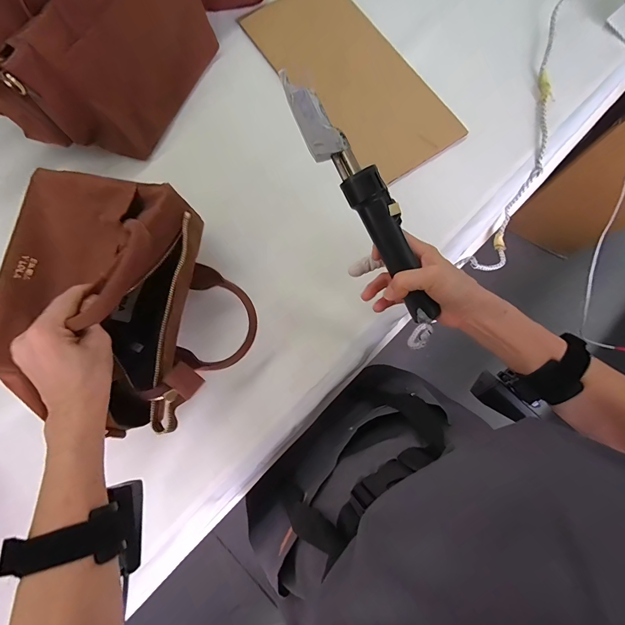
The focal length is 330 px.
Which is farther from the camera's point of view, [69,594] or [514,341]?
[514,341]

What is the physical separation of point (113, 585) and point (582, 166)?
56.53 inches

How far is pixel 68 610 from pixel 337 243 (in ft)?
1.506

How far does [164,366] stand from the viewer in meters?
0.348

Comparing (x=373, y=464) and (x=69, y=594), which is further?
(x=373, y=464)

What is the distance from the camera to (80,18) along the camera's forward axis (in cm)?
39.2

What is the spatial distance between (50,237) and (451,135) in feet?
1.879

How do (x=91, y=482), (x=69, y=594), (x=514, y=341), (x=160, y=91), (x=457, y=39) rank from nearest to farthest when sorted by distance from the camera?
(x=69, y=594) → (x=91, y=482) → (x=514, y=341) → (x=160, y=91) → (x=457, y=39)

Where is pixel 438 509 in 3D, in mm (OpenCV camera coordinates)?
(81, 127, 216)

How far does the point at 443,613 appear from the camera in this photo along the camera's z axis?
0.542 feet

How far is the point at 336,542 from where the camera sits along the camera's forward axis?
0.302 meters

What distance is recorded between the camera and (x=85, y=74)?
0.411 metres

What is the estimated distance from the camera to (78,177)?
0.369 m

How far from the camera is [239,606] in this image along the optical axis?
489mm

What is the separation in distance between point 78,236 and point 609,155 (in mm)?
1315

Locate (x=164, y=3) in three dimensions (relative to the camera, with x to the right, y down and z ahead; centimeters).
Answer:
(-20.4, -42.4, 46.0)

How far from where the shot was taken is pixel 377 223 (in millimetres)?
330

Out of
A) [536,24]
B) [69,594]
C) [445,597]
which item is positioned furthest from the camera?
[536,24]

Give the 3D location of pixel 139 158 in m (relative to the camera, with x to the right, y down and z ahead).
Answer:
(-0.260, -0.232, 0.504)

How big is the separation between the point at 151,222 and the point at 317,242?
249mm

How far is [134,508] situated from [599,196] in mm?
1460

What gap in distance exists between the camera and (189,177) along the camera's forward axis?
506mm

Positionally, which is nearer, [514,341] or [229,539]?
[514,341]
